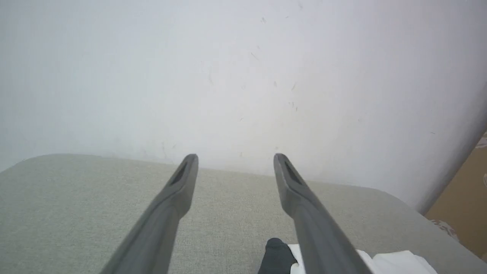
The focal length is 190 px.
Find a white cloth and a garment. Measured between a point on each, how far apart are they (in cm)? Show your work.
White cloth: pixel (398, 263), depth ≈ 28.7 cm
Garment: pixel (278, 260), depth ≈ 23.8 cm
Difference in the image plane ≈ 21.0 cm
Depth difference = 28.7 − 23.8 = 4.9 cm
Distance = √(difference in the image plane² + depth difference²) = √(21.0² + 4.9²) = 21.6 cm
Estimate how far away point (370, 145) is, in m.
0.728
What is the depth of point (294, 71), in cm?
58.5
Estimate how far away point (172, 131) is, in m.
0.603
